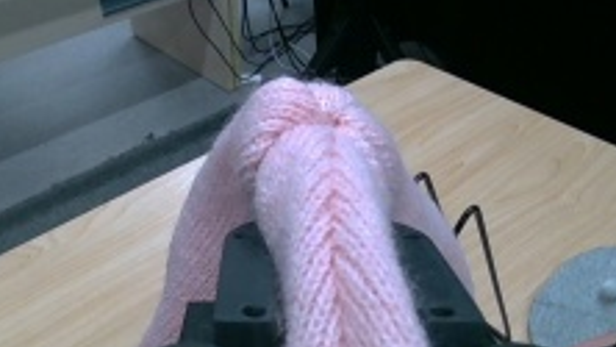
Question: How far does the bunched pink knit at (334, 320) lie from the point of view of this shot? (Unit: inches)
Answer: Roughly 3.2in.

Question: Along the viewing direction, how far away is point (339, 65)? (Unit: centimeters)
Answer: Roughly 165.7cm.

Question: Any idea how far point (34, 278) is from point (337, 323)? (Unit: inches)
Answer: Roughly 17.8in.

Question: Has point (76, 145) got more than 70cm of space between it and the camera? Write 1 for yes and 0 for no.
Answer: 1

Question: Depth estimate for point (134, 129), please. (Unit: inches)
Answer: Roughly 66.4in.

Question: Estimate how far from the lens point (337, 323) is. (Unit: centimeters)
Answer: Roughly 8.0cm.

